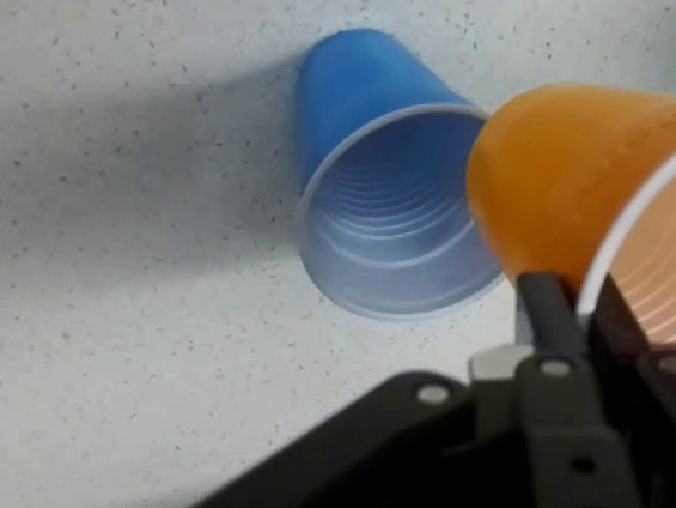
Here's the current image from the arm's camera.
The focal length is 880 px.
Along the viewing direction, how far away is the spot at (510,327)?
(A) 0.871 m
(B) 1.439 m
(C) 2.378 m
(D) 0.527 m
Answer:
(D) 0.527 m
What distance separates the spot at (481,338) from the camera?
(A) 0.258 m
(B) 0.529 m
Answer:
(B) 0.529 m
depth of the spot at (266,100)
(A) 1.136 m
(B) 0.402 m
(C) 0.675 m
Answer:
(B) 0.402 m
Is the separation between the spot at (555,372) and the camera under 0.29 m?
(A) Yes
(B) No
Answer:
(A) Yes
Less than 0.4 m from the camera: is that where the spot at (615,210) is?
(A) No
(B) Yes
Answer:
(B) Yes
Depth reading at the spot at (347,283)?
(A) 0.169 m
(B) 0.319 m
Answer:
(B) 0.319 m
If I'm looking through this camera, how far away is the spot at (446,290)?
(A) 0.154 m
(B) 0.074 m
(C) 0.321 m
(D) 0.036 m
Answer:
(C) 0.321 m
